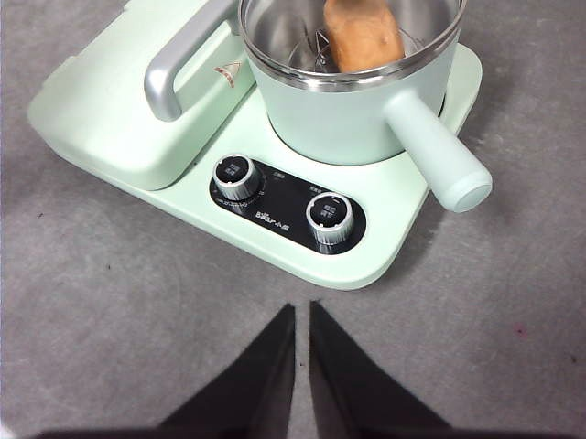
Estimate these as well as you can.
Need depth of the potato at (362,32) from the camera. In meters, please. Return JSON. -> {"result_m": 0.284}
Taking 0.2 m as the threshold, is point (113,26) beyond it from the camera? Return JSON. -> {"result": true}
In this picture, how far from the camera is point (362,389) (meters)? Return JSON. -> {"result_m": 0.076}
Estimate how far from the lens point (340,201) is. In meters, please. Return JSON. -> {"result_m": 0.290}
